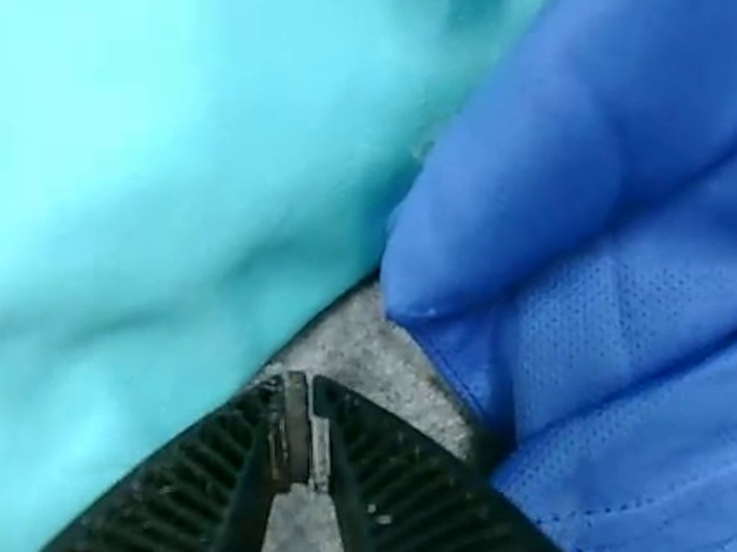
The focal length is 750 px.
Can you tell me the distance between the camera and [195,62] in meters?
0.130

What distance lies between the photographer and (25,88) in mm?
126

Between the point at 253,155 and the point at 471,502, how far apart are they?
6.8 cm

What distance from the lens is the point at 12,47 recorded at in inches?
4.95

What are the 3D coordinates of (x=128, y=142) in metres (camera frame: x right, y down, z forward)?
(-0.041, -0.023, 0.127)

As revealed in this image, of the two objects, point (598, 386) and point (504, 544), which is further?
point (598, 386)

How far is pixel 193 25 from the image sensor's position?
13.0 cm

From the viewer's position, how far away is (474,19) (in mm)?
145

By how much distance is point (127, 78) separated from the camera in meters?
0.129

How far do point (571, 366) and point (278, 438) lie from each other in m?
0.054

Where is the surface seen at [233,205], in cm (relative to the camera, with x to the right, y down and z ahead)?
(-2.3, -1.2, 12.9)

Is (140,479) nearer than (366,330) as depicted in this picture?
Yes

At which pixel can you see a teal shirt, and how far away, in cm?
[77, 130], 12.7 cm

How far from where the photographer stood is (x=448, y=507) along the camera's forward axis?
97mm

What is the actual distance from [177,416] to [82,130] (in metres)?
0.052

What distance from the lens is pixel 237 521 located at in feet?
0.323
